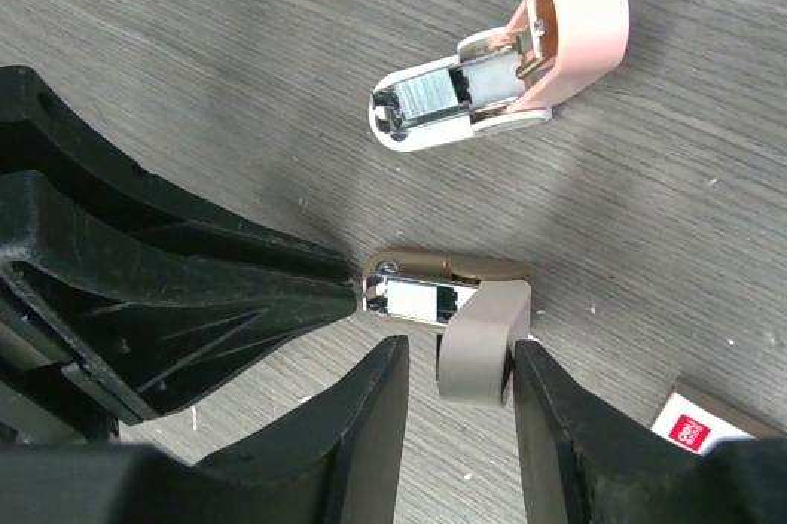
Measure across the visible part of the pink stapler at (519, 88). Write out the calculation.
Real size ~ 3.1 cm
Endpoints: (482, 32), (541, 121)
Apparent size = sqrt((541 - 482)**2 + (121 - 32)**2) = 107 px
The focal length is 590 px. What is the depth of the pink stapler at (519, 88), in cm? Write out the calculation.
Depth = focal length * real size / apparent size = 590 * 3.1 / 107 = 17.1 cm
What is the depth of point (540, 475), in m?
0.101
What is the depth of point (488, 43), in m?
0.174
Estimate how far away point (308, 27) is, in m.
0.220
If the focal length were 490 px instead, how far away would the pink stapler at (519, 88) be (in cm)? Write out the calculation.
Depth = focal length * real size / apparent size = 490 * 3.1 / 107 = 14.2 cm
